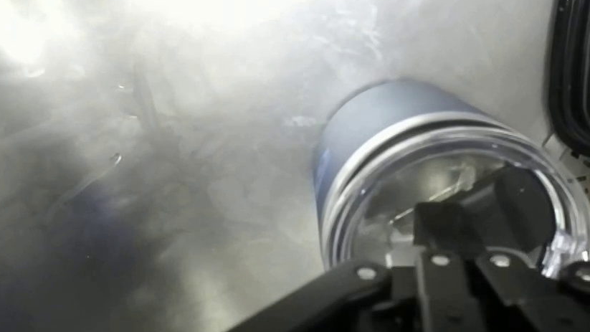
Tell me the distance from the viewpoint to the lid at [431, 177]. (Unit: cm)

18 cm

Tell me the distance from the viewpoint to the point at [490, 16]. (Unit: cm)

26 cm

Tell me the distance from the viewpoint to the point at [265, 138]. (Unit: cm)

28 cm

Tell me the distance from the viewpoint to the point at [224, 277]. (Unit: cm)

31 cm

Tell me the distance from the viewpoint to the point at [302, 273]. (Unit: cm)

31 cm

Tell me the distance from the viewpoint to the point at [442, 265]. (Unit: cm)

12 cm

